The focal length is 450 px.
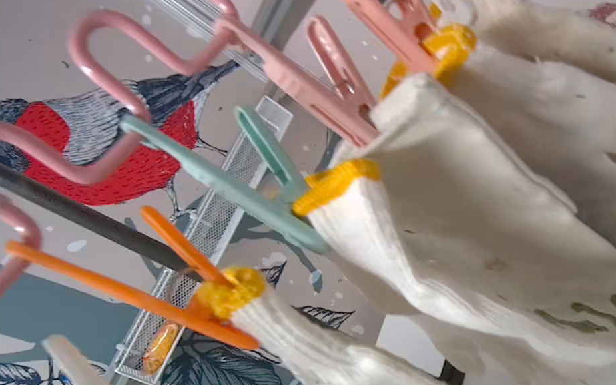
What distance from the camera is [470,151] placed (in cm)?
17.0

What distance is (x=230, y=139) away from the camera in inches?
35.24

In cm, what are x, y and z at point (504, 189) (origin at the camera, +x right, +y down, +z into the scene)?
(8.1, -0.2, 17.5)

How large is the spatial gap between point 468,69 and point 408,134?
49 mm

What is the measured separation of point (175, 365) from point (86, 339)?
126mm

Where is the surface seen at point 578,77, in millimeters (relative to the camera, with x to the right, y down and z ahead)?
(123, -50, 191)

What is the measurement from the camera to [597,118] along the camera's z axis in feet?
0.64

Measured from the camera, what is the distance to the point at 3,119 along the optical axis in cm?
80.1

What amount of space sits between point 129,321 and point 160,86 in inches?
14.32

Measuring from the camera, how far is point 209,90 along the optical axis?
35.49 inches

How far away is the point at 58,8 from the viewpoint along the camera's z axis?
855 millimetres

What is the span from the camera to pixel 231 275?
5.82 inches

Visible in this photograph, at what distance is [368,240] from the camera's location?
0.16m

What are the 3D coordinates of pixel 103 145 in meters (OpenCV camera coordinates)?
(-0.300, -0.059, 0.831)

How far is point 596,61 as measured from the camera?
8.10 inches
